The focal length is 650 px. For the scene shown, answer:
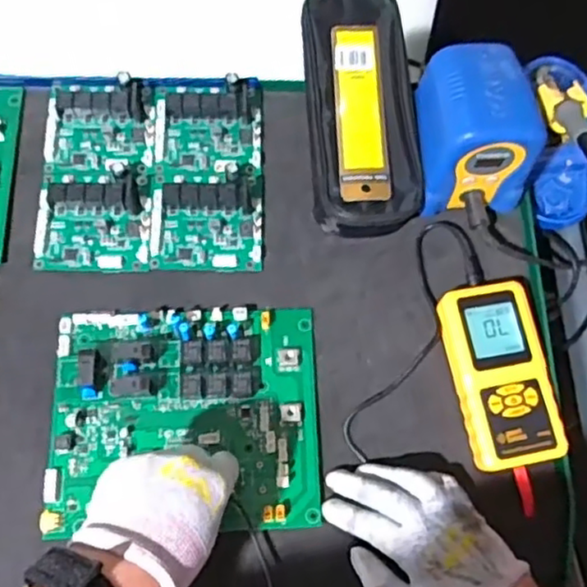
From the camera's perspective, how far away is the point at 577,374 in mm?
578

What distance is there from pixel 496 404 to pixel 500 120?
0.213 m

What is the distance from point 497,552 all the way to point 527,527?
52 mm

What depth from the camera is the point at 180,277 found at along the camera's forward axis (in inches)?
21.54

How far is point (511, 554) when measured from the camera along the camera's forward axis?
45.0 cm

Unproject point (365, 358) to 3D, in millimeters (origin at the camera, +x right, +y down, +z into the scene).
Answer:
(60, 53, 531)

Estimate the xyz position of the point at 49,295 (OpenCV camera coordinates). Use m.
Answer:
(-0.199, 0.002, 0.537)

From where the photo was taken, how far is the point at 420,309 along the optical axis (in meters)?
0.537

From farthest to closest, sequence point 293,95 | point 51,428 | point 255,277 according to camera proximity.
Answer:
point 293,95 → point 255,277 → point 51,428

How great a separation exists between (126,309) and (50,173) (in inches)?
5.61

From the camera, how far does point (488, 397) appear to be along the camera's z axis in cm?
49.1

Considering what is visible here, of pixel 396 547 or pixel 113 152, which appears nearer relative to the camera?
pixel 396 547

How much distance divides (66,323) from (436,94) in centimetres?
34.3

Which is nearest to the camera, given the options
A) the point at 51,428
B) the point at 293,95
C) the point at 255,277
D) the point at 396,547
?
the point at 396,547

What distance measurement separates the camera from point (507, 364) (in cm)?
49.9

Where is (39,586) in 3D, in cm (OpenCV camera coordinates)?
(-13.0, 15.1, 33.1)

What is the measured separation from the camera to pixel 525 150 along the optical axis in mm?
492

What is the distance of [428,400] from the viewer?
519 millimetres

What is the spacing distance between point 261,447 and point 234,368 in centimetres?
6.5

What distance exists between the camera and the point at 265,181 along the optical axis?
591 mm

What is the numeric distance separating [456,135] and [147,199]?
0.261 m

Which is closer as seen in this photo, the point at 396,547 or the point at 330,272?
the point at 396,547

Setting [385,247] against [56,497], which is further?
[385,247]
